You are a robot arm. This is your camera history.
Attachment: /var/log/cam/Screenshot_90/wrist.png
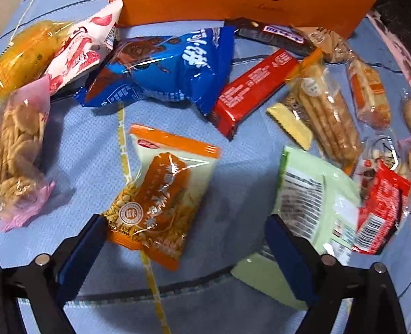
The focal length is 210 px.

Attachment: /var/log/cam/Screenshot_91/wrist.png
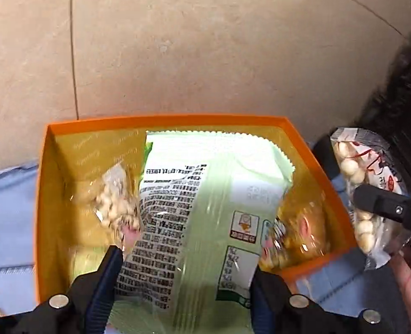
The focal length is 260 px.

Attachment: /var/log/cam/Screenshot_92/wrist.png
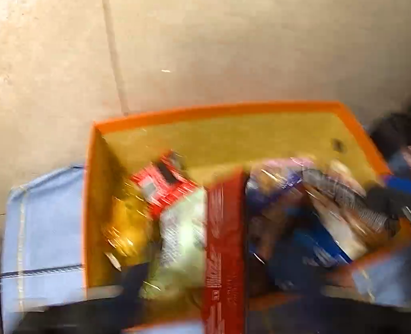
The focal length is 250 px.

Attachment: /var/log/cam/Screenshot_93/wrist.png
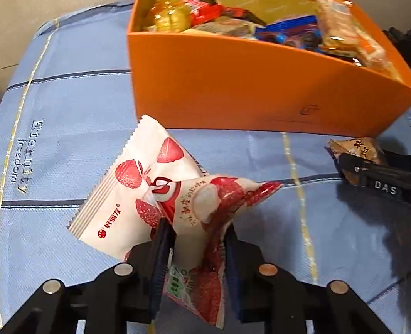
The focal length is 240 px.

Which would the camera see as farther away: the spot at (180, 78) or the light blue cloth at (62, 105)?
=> The light blue cloth at (62, 105).
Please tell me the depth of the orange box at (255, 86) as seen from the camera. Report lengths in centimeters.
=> ~18.8 cm.
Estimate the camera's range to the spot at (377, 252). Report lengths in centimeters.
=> ~21.8 cm.
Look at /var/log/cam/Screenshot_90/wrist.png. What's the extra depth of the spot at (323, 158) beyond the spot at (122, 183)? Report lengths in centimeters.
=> ~2.8 cm.
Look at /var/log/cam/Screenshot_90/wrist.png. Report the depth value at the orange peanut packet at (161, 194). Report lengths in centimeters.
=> ~12.1 cm.
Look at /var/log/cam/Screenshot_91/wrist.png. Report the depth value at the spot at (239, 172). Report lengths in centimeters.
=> ~10.6 cm.
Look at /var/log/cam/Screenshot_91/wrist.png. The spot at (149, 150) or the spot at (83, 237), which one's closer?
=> The spot at (149, 150).
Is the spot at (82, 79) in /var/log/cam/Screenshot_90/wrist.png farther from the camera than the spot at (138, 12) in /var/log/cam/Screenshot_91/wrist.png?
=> No.
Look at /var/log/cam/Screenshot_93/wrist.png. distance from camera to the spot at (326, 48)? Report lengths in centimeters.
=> ~20.1 cm.
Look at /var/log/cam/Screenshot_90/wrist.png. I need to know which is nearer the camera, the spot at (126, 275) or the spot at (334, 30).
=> The spot at (126, 275).
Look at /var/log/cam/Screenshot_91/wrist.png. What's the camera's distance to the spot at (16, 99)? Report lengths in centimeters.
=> ~23.8 cm.
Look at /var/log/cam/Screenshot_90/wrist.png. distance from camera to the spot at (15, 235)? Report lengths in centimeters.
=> ~10.4 cm.
